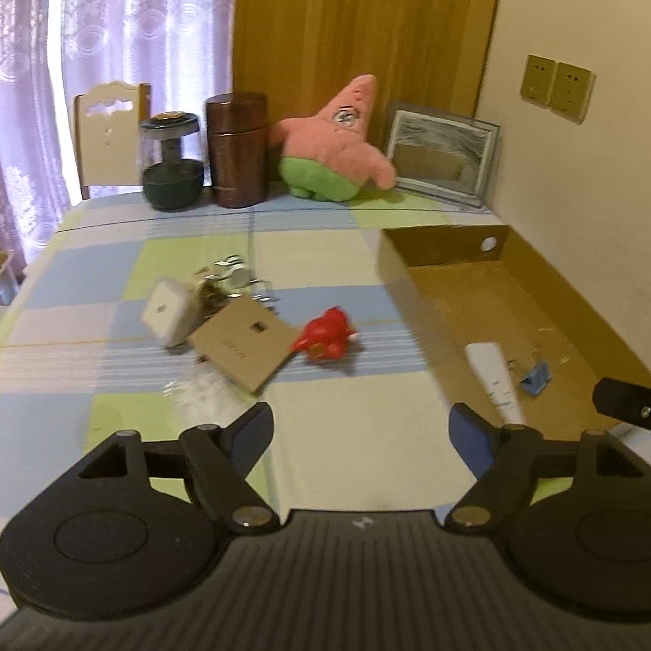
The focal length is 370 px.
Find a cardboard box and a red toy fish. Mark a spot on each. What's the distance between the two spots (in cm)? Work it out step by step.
Cardboard box: pixel (457, 295), depth ≈ 48.0 cm
Red toy fish: pixel (326, 335), depth ≈ 35.2 cm
Difference across the image ≈ 16.5 cm
Depth difference = 48.0 − 35.2 = 12.8 cm
Straight-line distance = √(difference across the image² + depth difference²) = √(16.5² + 12.8²) = 20.9 cm
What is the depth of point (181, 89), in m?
1.156
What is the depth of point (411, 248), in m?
0.492
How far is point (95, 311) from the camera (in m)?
0.385
